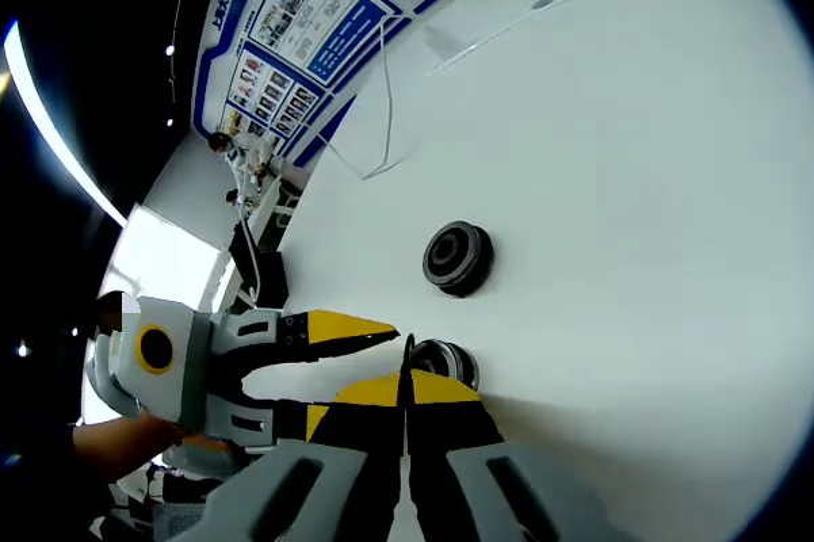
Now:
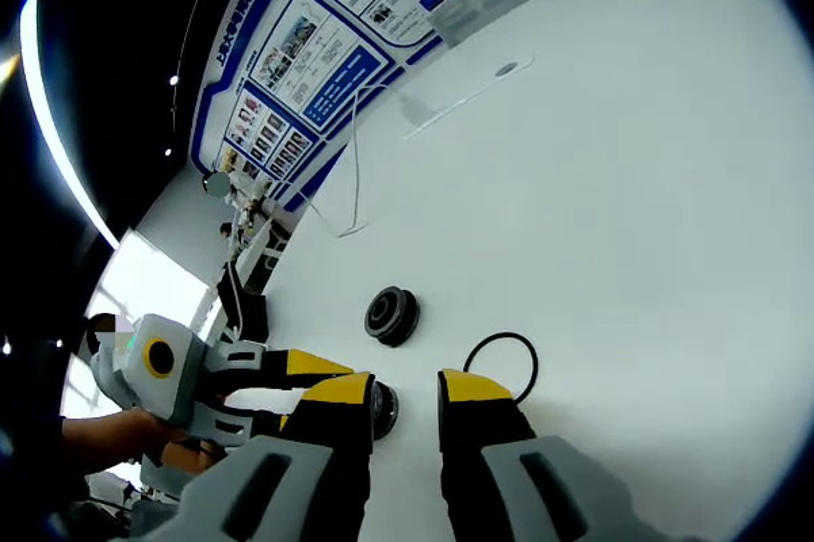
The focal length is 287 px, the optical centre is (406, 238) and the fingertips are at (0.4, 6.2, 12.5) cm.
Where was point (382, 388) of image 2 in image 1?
[458, 352]
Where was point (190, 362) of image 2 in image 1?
[194, 347]
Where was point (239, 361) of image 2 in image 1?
[250, 335]
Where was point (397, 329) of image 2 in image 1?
[471, 275]
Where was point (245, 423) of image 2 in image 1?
[266, 417]
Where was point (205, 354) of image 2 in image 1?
[211, 334]
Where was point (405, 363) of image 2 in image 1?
[481, 317]
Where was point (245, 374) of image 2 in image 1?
[260, 350]
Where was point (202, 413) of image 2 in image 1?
[216, 408]
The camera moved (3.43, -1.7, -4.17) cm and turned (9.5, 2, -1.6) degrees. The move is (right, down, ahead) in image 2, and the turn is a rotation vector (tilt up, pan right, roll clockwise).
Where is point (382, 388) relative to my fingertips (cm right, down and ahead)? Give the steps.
In image 1: (458, 352)
Lens distortion: too large to triangulate
Depth ≈ 16.3 cm
Right of the camera ≈ -1.5 cm
Down from the camera ≈ 9.5 cm
Offset = (right, down, depth) − fingertips = (-1.5, 9.5, 16.3) − (0.4, 6.2, 12.5) = (-1.9, 3.3, 3.8) cm
Is that point where the fingertips would close? no
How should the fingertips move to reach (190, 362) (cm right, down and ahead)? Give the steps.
In image 1: (194, 347)
Lens distortion: too large to triangulate
Depth ≈ 14.7 cm
Right of the camera ≈ -15.4 cm
Down from the camera ≈ 8.9 cm
Offset = (right, down, depth) − fingertips = (-15.4, 8.9, 14.7) − (0.4, 6.2, 12.5) = (-15.8, 2.7, 2.2) cm
Is that point where the fingertips would close? no
